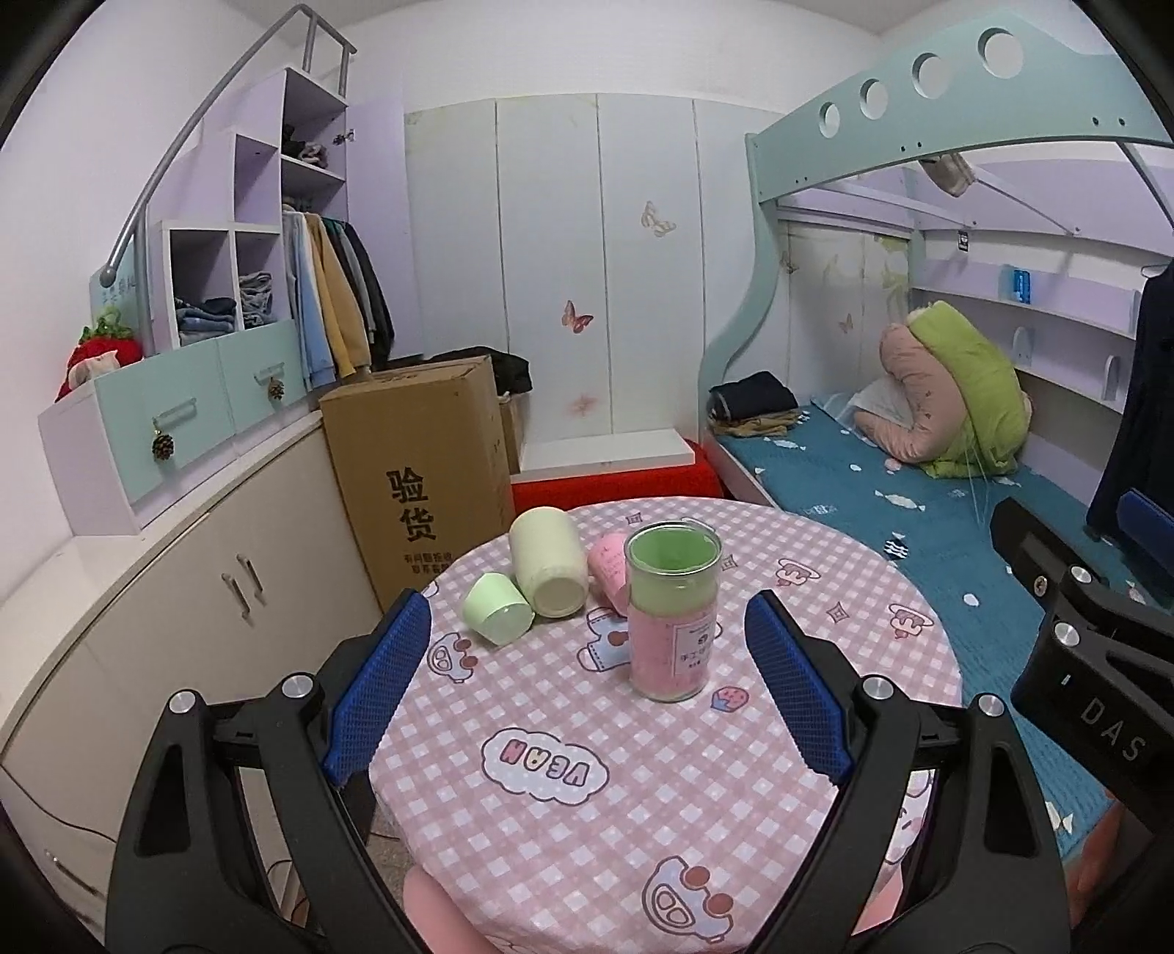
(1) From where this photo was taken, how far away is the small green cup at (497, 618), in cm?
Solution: 38.9 cm
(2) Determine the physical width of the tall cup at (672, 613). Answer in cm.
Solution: 6.3 cm
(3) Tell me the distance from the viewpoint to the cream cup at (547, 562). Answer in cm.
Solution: 42.0 cm
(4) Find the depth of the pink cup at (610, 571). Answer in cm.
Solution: 42.7 cm
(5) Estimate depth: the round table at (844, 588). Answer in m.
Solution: 0.421 m
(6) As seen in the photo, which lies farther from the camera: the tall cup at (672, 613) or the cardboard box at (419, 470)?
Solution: the cardboard box
